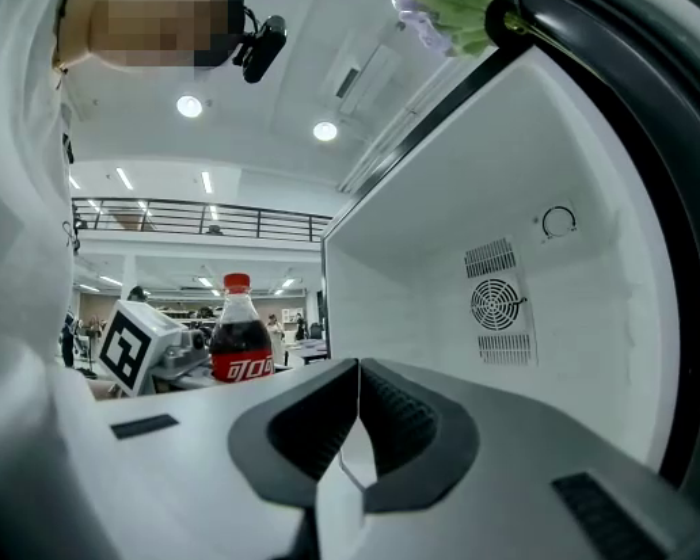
### Report the depth value at the round fan grille at (x=497, y=305). [cm] Just the number.
27.1

### Which one's nearer, the bottle at (x=240, y=343) or the surface at (x=250, y=198)?
bottle at (x=240, y=343)

### Compare the depth of the surface at (x=312, y=227) and the surface at (x=308, y=147); which is closer to the camera?
surface at (x=308, y=147)

### Which is nearer in depth, the surface at (x=202, y=247) or the surface at (x=467, y=160)?
surface at (x=467, y=160)

### Which is nearer to us in this shot, the surface at (x=372, y=208) or the surface at (x=468, y=105)?
surface at (x=468, y=105)

### So how far is the round fan grille at (x=497, y=305) from the bottle at (x=240, y=343), in cm? Just the number.
34.0

### If I drew a straight line from the surface at (x=467, y=160) to the surface at (x=202, y=247), how long would it be, in cm? Just the number.
462.1

